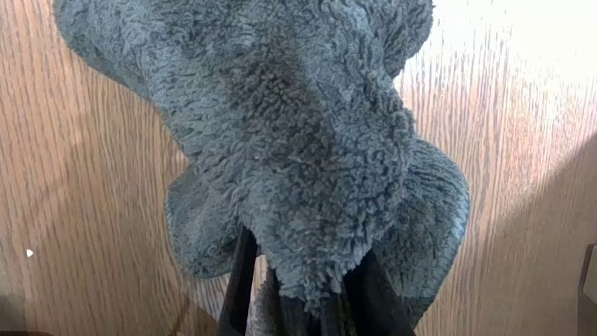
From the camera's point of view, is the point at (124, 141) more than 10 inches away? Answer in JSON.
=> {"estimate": true}
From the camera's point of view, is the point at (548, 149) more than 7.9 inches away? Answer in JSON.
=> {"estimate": true}
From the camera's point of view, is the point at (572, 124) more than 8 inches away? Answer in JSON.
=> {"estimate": true}
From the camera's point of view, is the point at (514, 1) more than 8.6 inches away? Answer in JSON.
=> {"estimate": true}
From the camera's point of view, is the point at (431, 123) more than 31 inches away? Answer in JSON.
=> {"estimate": false}
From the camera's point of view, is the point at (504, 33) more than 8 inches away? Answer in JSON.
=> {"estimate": true}
